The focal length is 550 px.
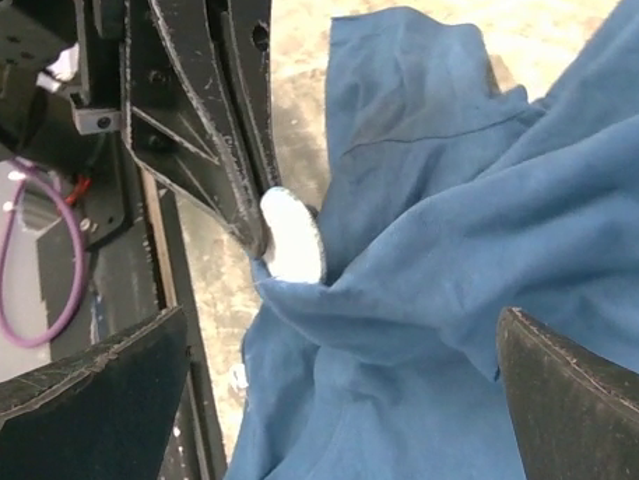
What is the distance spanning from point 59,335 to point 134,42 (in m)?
0.33

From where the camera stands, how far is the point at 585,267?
25.6 centimetres

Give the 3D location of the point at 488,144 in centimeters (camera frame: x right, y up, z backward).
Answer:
(9.4, 5.3, -29.9)

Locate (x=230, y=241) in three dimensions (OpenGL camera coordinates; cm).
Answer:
(-6.4, -0.1, -40.3)

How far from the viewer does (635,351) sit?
244mm

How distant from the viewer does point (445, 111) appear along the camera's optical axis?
31.9 centimetres

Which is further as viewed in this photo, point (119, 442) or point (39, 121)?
point (39, 121)

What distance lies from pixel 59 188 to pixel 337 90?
0.943 ft

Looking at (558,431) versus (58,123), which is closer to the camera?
(558,431)

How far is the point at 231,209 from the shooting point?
0.22 m

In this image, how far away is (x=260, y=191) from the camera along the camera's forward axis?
8.37 inches

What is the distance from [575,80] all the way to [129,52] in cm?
21.8

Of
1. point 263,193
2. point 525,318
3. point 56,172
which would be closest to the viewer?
point 525,318

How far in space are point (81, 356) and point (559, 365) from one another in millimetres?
92

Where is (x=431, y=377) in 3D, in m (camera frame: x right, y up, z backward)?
(0.060, -0.074, -0.291)

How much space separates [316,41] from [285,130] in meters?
0.07

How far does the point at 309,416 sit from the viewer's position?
32.2cm

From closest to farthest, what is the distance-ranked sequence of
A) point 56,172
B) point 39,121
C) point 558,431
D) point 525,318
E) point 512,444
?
point 558,431
point 525,318
point 512,444
point 39,121
point 56,172

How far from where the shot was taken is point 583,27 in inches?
12.12

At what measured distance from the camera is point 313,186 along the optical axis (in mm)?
377

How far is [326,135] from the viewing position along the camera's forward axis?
366mm

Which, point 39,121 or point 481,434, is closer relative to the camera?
point 481,434

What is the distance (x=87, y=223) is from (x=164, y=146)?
0.27 m
